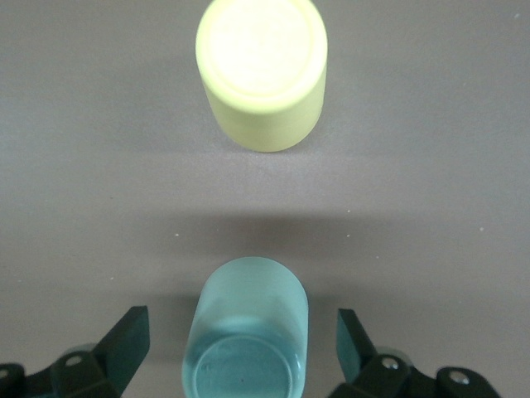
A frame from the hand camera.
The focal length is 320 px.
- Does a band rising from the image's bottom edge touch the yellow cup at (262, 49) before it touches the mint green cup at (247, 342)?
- no
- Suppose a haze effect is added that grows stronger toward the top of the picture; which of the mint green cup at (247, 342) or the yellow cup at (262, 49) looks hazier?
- the yellow cup
